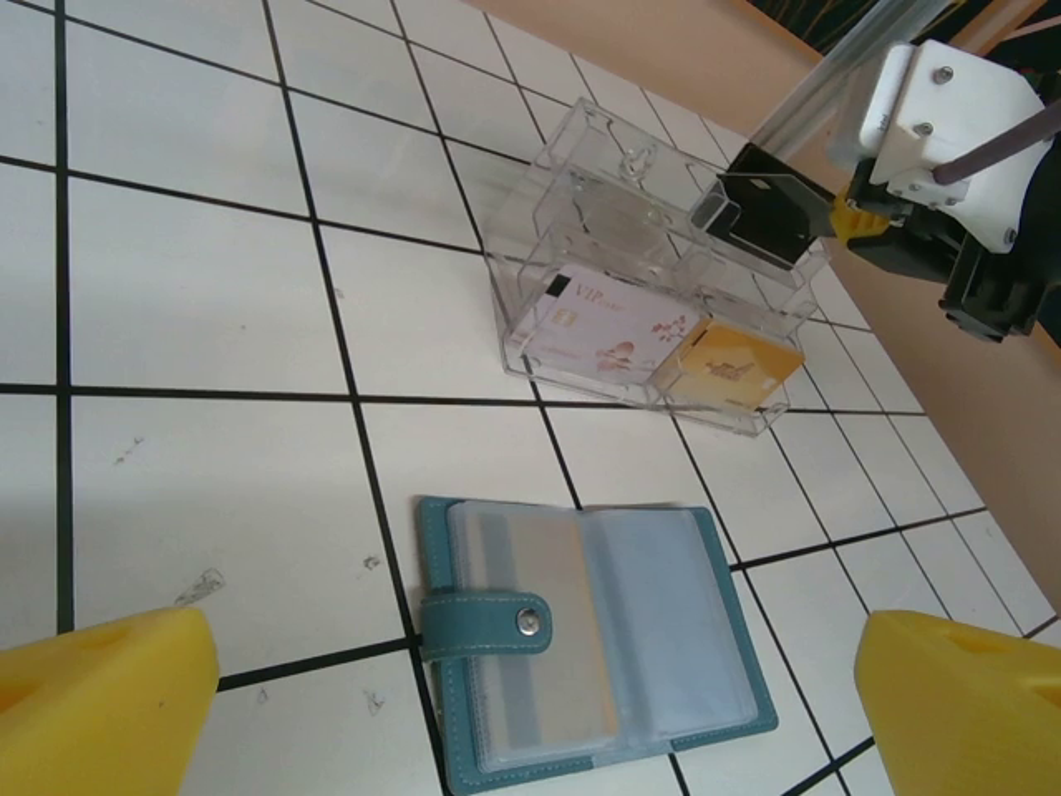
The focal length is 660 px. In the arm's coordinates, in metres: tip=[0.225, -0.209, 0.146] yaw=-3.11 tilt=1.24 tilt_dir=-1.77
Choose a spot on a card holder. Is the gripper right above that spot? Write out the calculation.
Card holder: pixel (587, 642)
Spot straight below the gripper: (259, 790)
Offset right in the image ~ 0.107 m
Offset up in the image ~ 0.061 m
Image right, in the arm's axes = (cos(yaw), sin(yaw)) = (cos(-3.11), sin(-3.11)) = (-1.000, -0.032)
Image up, in the arm's axes = (-sin(yaw), cos(yaw)) = (0.032, -1.000)
Move = offset right * image right + offset up * image up = 0.107 * (-1.000, -0.032) + 0.061 * (0.032, -1.000) = (-0.105, -0.064) m
New position = tip + move = (0.225, -0.209) + (-0.105, -0.064) = (0.120, -0.273) m
Distance to move = sqrt((-0.105)**2 + (-0.064)**2) = 0.123 m
Lined up (within 0.02 m)? 0.123 >= 0.02, so no
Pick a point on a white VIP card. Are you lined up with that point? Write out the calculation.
White VIP card: pixel (609, 330)
Spot straight below the gripper: (259, 790)
Offset right in the image ~ 0.117 m
Offset up in the image ~ 0.224 m
Image right, in the arm's axes = (cos(yaw), sin(yaw)) = (cos(-3.11), sin(-3.11)) = (-1.000, -0.032)
Image up, in the arm's axes = (-sin(yaw), cos(yaw)) = (0.032, -1.000)
Move = offset right * image right + offset up * image up = 0.117 * (-1.000, -0.032) + 0.224 * (0.032, -1.000) = (-0.110, -0.228) m
New position = tip + move = (0.225, -0.209) + (-0.110, -0.228) = (0.115, -0.437) m
Distance to move = sqrt((-0.110)**2 + (-0.228)**2) = 0.253 m
Lined up (within 0.02 m)? 0.253 >= 0.02, so no
